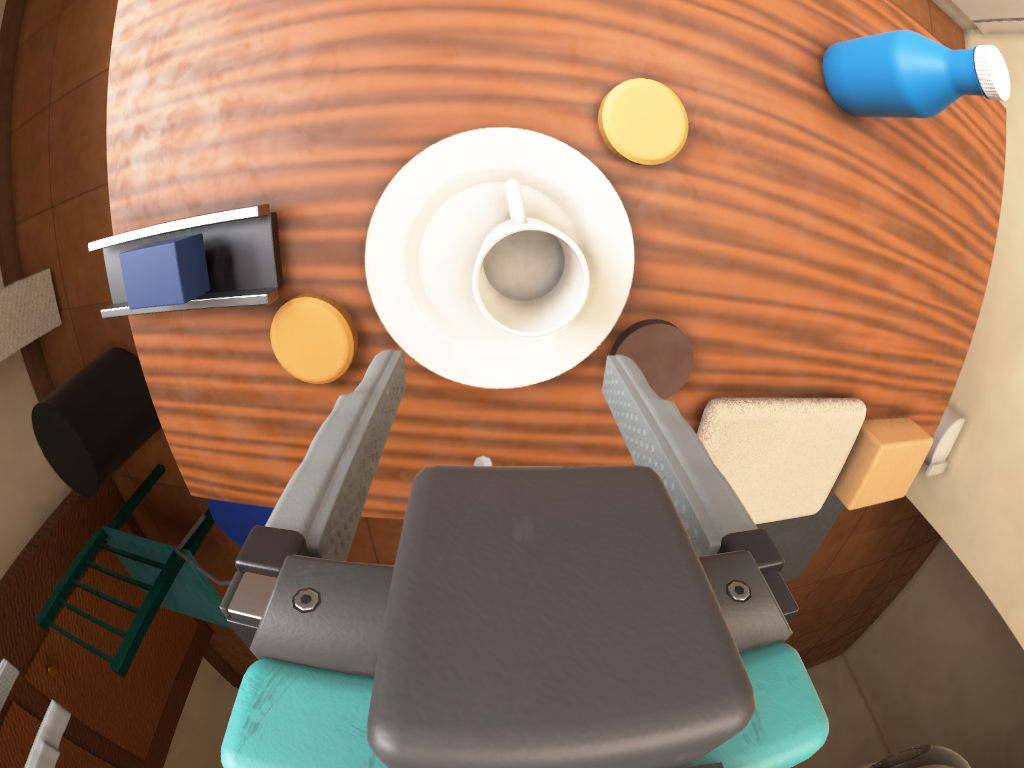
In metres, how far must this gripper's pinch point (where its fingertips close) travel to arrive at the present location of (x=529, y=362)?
0.27

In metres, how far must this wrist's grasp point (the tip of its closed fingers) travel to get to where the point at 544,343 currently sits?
0.26

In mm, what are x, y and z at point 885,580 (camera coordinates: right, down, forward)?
(3250, 1710, 2356)

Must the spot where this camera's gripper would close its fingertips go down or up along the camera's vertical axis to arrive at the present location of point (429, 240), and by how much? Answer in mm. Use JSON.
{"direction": "up", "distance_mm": 132}

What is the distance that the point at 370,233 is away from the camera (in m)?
0.36

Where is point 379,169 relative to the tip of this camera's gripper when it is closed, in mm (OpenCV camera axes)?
(-123, -198, 182)

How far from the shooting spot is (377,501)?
0.54 m

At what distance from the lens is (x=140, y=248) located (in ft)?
0.94

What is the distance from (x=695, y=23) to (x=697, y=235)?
0.23 m

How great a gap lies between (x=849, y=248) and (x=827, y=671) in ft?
17.50

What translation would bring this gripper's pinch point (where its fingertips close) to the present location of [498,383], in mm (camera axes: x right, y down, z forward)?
(-12, 5, 273)

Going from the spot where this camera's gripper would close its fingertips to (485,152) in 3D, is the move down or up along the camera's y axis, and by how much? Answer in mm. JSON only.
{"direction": "up", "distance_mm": 201}

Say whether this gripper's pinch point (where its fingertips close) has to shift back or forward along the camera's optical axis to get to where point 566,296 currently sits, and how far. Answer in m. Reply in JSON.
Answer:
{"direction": "forward", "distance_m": 0.191}

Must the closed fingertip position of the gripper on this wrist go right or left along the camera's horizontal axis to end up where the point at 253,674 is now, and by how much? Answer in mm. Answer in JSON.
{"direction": "left", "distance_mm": 31}

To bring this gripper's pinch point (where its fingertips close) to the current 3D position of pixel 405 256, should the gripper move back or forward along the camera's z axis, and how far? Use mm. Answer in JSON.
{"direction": "forward", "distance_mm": 211}

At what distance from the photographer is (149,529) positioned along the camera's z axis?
65.09 inches

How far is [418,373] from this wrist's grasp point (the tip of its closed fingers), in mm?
300

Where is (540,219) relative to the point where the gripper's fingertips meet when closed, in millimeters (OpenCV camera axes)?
(30, -150, 208)

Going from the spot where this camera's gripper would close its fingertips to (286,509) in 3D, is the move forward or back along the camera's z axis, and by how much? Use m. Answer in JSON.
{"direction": "back", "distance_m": 0.088}

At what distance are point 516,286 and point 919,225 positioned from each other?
0.59 metres
